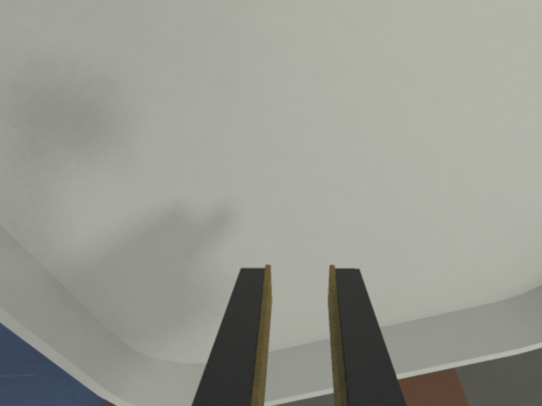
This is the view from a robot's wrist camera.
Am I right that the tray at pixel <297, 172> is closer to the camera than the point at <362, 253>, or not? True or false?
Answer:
true
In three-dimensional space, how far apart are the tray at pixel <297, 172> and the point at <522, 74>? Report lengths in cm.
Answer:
Approximately 8.9 cm.
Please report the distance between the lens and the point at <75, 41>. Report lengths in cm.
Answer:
The depth is 14.5 cm.
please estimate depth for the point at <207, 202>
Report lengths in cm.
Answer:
19.5 cm or so.
